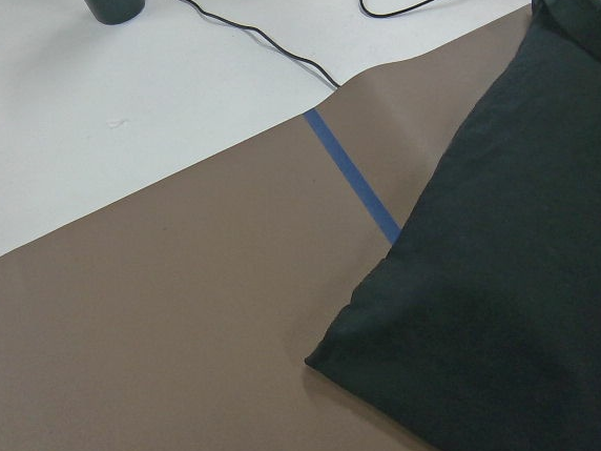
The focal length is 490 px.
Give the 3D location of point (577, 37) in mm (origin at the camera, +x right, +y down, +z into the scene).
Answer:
(197, -134, 345)

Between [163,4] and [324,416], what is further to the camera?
[163,4]

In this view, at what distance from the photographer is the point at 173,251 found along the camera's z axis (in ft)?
1.06

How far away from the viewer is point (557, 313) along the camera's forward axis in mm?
260

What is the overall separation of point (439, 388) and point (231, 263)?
0.473 feet

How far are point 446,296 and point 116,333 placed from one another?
7.81 inches

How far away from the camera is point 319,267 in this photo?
30.1cm

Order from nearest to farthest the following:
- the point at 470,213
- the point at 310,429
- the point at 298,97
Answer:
1. the point at 310,429
2. the point at 470,213
3. the point at 298,97

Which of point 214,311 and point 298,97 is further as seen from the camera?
point 298,97

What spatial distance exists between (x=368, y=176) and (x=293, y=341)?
4.76 inches

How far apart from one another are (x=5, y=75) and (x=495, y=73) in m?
0.58

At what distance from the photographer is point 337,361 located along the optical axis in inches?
10.50

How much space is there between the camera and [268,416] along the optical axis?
0.859 ft

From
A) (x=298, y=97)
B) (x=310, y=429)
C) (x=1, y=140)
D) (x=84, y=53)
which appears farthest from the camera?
(x=84, y=53)

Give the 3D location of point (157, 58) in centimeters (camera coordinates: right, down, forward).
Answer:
(-17.1, -19.9, 58.9)

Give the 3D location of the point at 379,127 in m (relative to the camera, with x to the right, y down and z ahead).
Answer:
(0.056, -0.069, 0.345)

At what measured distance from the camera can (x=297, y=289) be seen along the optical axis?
0.970ft

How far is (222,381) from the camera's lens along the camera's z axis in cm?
27.6

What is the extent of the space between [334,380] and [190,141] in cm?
32.8

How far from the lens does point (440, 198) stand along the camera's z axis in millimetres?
304

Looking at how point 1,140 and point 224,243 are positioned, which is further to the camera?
point 1,140

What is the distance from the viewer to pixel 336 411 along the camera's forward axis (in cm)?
25.8

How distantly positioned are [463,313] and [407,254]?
4.7cm
